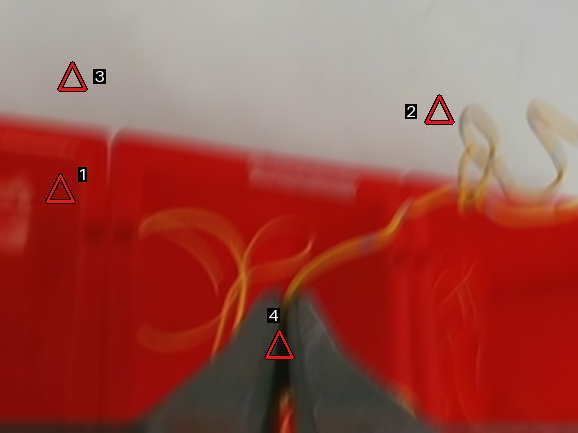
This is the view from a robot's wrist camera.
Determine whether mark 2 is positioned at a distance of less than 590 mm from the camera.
yes
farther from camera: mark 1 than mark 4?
yes
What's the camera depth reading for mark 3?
It's 309 mm away.
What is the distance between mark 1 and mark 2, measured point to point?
About 249 mm.
